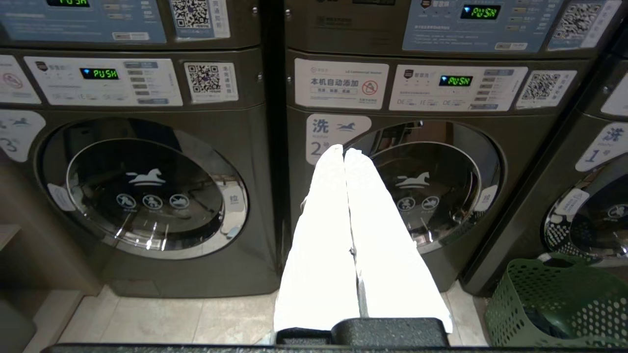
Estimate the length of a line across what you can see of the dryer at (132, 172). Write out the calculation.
Actual size ~ 63.1 cm
Edge pixels: (23, 173), (269, 172)
Apparent size = sqrt((269 - 23)**2 + (173 - 172)**2) = 246 px
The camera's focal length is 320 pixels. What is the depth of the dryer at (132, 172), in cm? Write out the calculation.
Distance = focal length * actual size / apparent size = 320 * 63.1 / 246 = 82.1 cm
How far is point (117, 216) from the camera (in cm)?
95.7
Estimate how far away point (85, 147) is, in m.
0.781
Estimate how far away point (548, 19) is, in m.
0.596
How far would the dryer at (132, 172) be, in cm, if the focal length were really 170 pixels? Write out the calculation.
Distance = focal length * actual size / apparent size = 170 * 63.1 / 246 = 43.6 cm
